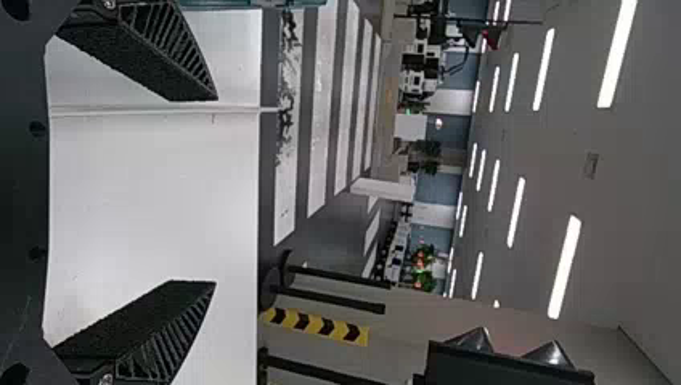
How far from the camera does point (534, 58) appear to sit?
6219 mm

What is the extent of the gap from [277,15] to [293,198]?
1379mm

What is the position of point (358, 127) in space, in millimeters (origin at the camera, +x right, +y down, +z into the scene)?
(264, -920, 5055)

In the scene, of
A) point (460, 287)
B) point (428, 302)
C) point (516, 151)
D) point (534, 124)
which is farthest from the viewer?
point (460, 287)

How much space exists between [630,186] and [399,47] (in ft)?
17.998

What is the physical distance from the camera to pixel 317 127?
325.5 cm

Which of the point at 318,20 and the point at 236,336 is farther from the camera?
the point at 318,20

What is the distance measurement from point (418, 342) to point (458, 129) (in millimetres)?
12050

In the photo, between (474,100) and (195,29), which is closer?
(195,29)

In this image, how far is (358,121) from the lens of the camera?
4.988 meters

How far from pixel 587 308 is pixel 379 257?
6.787m

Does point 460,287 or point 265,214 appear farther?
point 460,287

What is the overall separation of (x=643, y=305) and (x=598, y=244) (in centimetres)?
81.2

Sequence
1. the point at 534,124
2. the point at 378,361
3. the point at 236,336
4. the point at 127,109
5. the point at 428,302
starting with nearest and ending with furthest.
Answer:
the point at 127,109, the point at 236,336, the point at 378,361, the point at 428,302, the point at 534,124

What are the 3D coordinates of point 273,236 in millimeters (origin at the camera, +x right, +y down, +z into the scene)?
(-504, 346, 2630)

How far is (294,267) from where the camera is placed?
2.958 meters

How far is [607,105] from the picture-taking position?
11.042 ft

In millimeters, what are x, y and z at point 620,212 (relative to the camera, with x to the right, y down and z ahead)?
(2362, 183, 2910)

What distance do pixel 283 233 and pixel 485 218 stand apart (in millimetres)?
7117

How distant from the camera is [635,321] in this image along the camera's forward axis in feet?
8.371

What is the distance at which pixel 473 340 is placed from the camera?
1.744 meters

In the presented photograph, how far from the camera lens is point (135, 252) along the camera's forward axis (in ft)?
1.295

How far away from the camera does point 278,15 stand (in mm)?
2222
